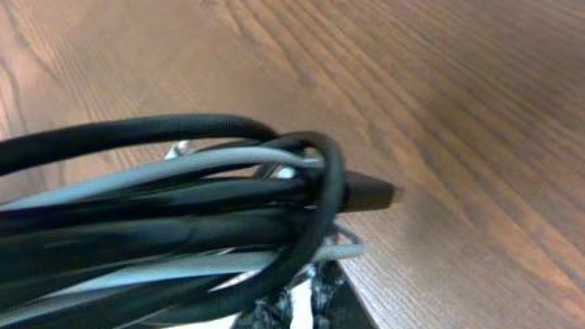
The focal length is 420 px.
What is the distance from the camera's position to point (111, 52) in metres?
0.47

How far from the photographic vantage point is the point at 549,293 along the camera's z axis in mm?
252

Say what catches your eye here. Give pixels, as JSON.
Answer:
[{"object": "cables", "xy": [113, 217]}]

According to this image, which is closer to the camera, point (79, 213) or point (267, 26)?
point (79, 213)

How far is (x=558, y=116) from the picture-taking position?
0.28 m

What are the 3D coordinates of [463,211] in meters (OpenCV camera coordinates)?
(0.114, 0.031, 0.283)

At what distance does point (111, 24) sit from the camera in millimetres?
490

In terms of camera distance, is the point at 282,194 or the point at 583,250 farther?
the point at 583,250

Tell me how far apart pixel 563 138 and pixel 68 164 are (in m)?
0.45

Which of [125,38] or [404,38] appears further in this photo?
[125,38]

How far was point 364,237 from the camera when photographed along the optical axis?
30.4 centimetres

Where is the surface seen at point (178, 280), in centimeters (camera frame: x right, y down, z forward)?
(-2.5, 2.5, 9.2)

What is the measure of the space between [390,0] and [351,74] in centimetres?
7.4

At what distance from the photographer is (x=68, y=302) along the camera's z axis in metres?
0.08

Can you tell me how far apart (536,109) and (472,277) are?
0.395 feet

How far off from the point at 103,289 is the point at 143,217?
0.053 ft

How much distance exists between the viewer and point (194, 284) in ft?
0.30

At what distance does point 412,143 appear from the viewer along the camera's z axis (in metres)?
0.31
